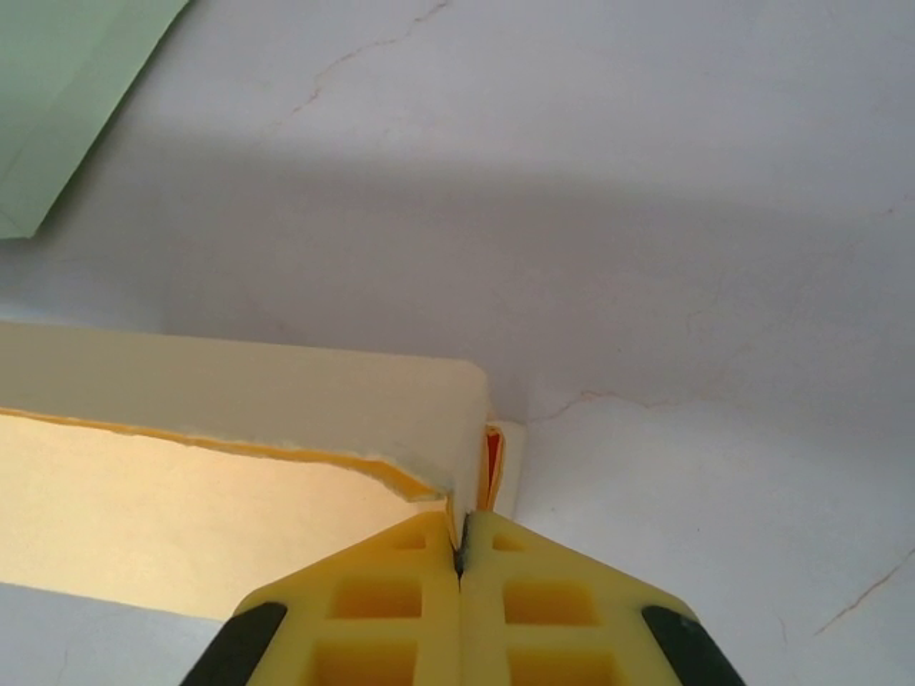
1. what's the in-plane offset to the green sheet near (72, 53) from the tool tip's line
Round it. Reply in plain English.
The move is 7 inches to the left and 3 inches up.
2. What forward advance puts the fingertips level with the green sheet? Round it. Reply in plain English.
About 9 inches.
